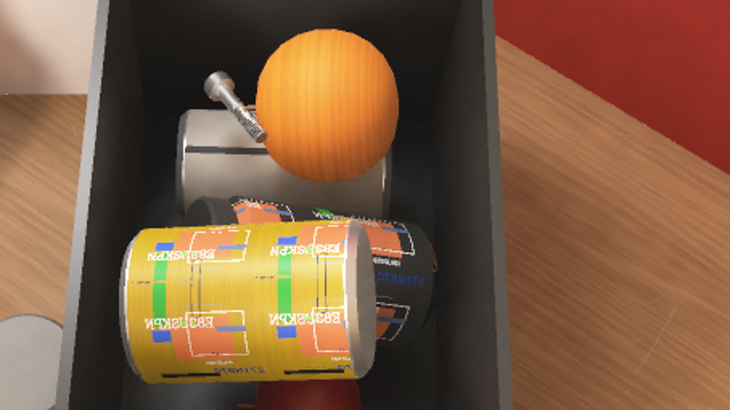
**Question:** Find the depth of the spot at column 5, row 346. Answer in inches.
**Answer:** About 28.1 inches

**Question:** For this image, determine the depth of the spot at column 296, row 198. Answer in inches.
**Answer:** About 31.2 inches

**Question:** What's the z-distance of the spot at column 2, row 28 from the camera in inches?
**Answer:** About 33.2 inches

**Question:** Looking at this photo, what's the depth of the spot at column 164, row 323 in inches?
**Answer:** About 24.9 inches

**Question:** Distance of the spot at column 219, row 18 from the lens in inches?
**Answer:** About 31.9 inches

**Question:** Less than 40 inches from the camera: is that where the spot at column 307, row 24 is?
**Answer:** Yes

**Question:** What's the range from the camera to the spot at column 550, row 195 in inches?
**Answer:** About 36.0 inches

